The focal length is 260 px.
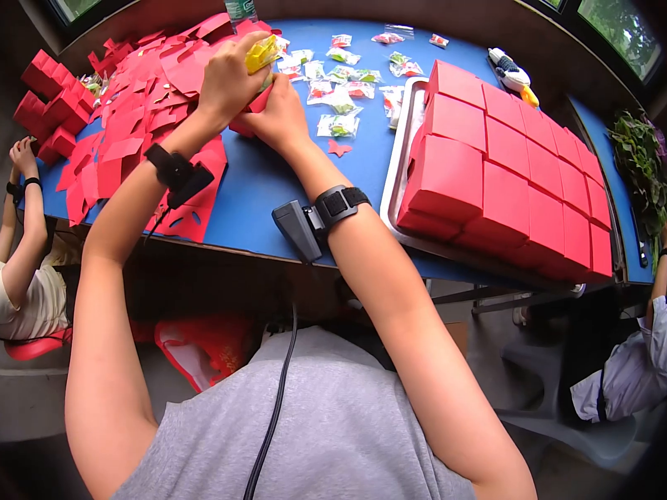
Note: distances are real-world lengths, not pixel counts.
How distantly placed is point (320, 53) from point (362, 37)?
0.12m

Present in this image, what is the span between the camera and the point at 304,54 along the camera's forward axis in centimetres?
38.5

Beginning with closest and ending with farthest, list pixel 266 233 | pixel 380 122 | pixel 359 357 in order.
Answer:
pixel 266 233
pixel 380 122
pixel 359 357

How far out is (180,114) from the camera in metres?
0.33

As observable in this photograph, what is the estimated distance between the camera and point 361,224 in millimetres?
265

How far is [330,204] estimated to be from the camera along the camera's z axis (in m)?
0.26

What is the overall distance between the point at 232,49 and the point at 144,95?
272mm

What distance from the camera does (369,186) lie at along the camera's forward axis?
1.095 feet

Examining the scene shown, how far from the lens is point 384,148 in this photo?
345mm

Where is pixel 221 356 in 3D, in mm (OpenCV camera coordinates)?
(-361, 354, 735)

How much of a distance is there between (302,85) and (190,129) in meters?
0.23

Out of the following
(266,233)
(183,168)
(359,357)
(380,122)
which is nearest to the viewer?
(183,168)

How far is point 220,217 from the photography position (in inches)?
12.52

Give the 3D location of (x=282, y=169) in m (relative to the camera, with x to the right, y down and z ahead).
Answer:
(-0.070, -0.111, 0.341)

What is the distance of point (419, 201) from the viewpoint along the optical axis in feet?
0.79

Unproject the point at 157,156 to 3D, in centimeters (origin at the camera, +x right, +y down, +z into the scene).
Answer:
(-19.5, -10.3, 22.3)

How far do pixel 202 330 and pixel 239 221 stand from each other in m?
0.69

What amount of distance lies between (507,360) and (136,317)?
5.596 feet

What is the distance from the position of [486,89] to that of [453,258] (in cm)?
25.3

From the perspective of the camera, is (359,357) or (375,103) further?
(359,357)

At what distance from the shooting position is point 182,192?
282 millimetres

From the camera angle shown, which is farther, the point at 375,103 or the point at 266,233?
the point at 375,103

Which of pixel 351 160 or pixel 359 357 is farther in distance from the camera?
pixel 359 357
